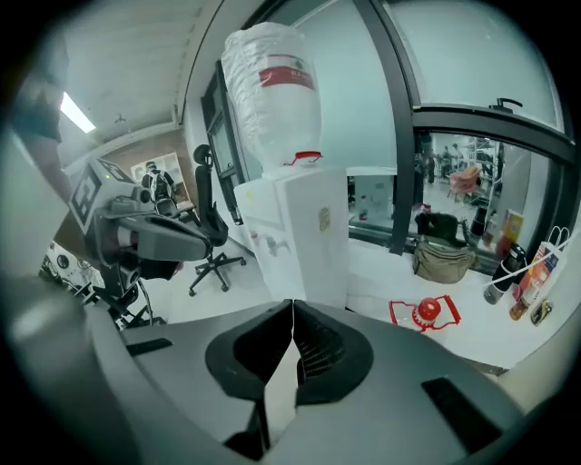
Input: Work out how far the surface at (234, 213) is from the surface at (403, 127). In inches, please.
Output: 70.8in
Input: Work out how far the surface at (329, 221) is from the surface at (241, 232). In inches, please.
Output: 54.8in
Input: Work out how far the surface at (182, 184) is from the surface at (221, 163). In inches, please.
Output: 48.0in
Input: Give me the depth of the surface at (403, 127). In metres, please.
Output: 0.396m
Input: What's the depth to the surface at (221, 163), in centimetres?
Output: 207.5cm
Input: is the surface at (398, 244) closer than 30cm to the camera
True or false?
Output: false
